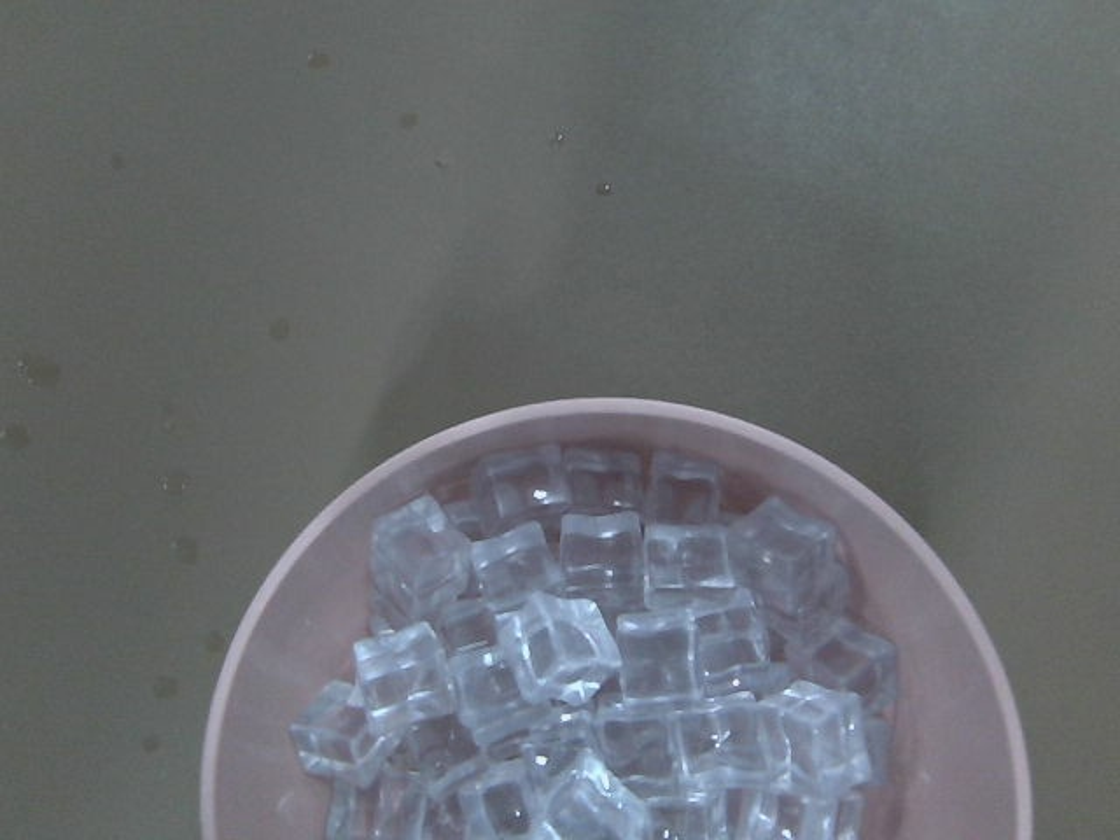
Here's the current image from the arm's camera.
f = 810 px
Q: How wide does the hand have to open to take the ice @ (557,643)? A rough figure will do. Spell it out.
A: Three centimetres.
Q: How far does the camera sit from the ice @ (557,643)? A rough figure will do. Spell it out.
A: Twenty-three centimetres.
